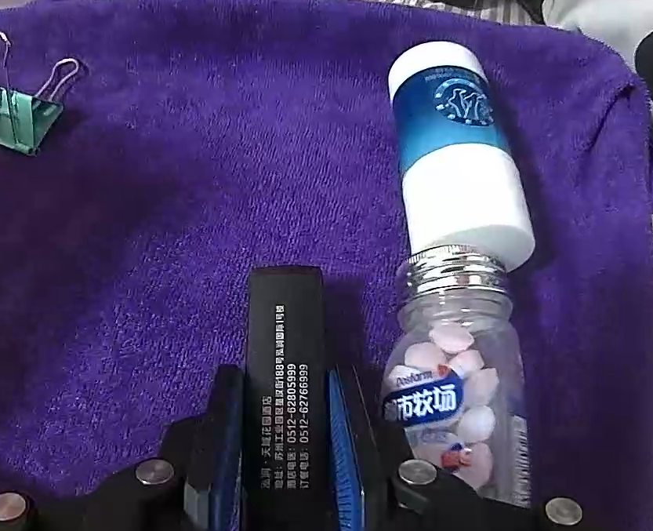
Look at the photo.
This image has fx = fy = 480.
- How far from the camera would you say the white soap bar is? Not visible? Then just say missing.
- missing
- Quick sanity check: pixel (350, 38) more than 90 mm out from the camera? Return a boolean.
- True
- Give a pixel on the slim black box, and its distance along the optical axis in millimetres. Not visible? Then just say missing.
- (284, 351), 122 mm
